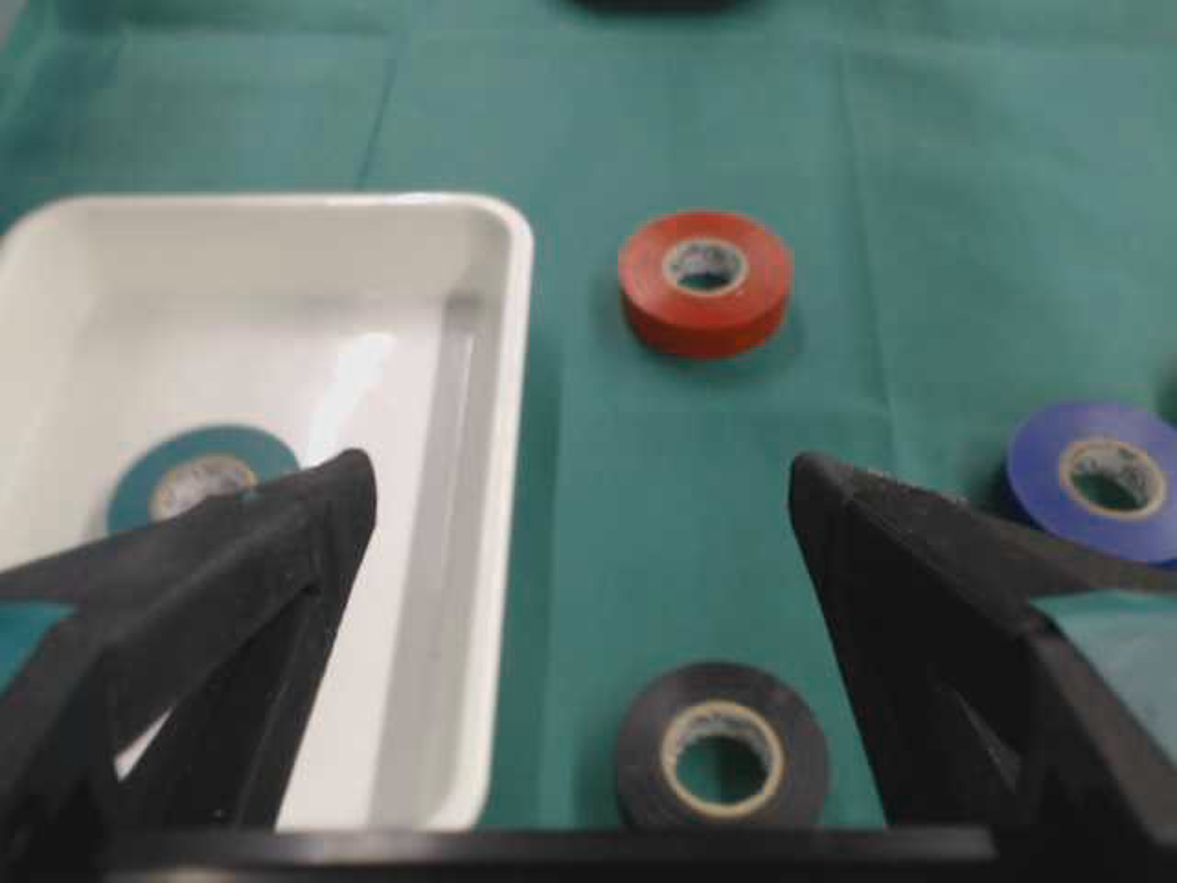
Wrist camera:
<question>Does the red roll seen at 705,275 have a width larger than 100 mm? Format: JSON</question>
<answer>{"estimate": false}</answer>
<question>Out of the teal tape roll seen at 197,464 and the red roll seen at 705,275, which one is the farther away? Format: JSON</question>
<answer>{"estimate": "red roll"}</answer>
<question>In three-dimensional space, how far apart are the black tape seen at 708,698 and the red roll seen at 705,275? (in millimeters) Format: JSON</question>
<answer>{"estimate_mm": 219}</answer>
